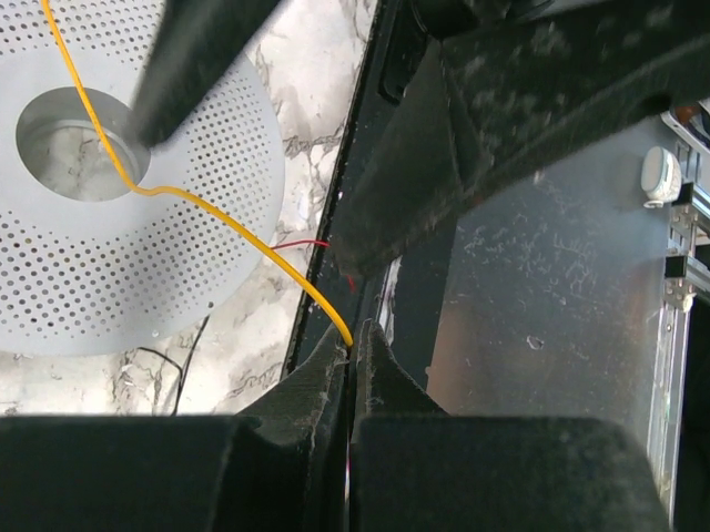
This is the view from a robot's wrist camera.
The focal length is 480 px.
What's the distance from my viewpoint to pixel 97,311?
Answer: Its depth is about 23.0 cm.
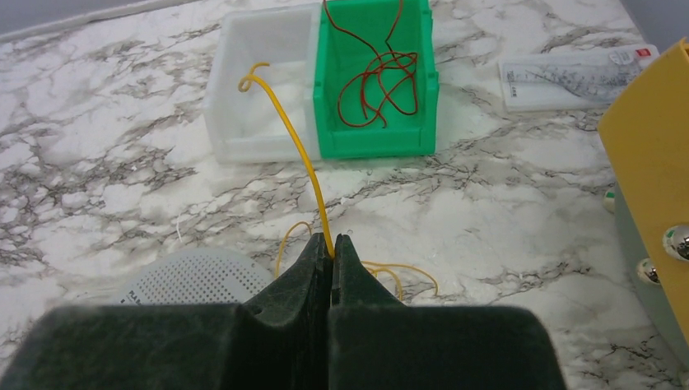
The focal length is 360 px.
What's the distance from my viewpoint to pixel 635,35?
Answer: Its depth is about 42.2 cm.
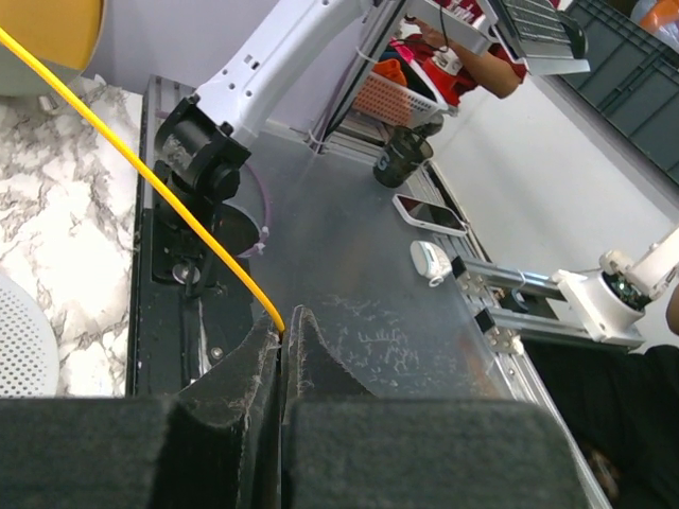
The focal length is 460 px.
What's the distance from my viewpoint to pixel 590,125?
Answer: Its depth is about 229.6 cm.
